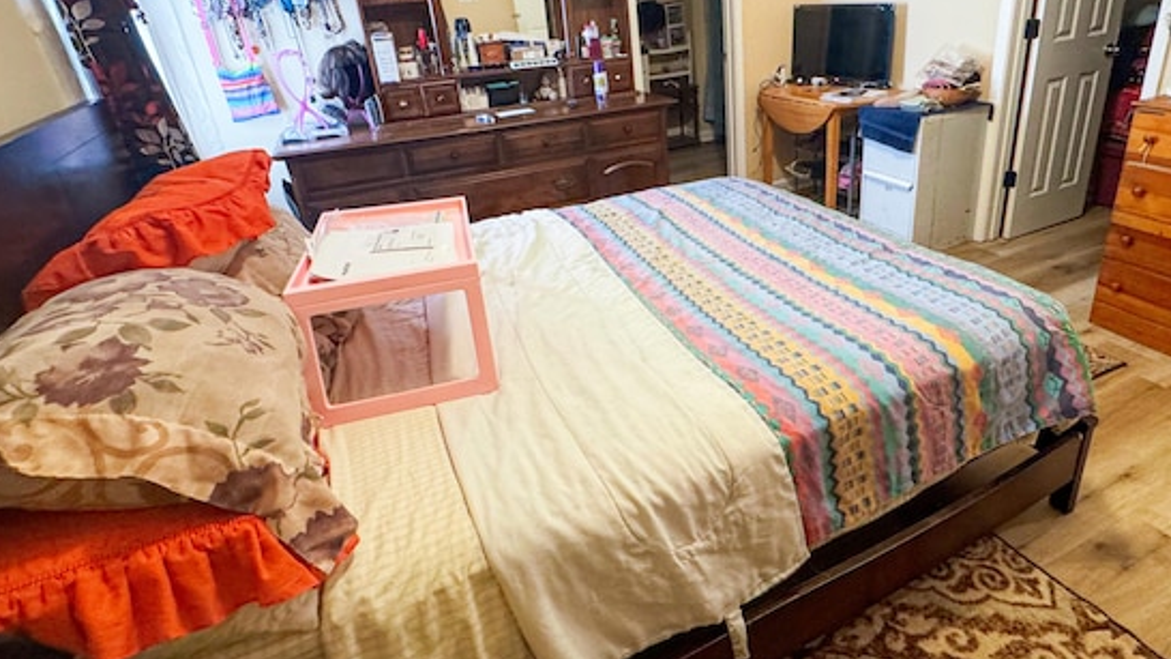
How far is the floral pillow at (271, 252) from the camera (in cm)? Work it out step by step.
Edge pixels: (290, 214), (251, 284)
Actual span ≈ 18.1 cm
Span in pixels = sqrt((290 - 251)^2 + (284 - 214)^2) = 80 px
Focal length ≈ 620 px
Depth = focal length * actual span / span in pixels = 620 * 18.1 / 80 = 140.3 cm
